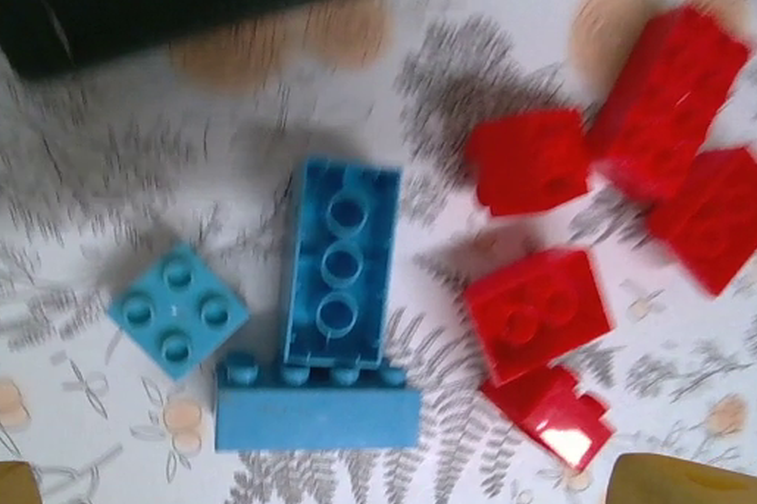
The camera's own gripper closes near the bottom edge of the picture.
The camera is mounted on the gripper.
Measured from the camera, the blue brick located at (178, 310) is 174 mm away.
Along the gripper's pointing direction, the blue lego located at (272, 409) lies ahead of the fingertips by 66 mm.
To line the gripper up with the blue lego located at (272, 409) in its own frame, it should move 14 mm left and 39 mm down.
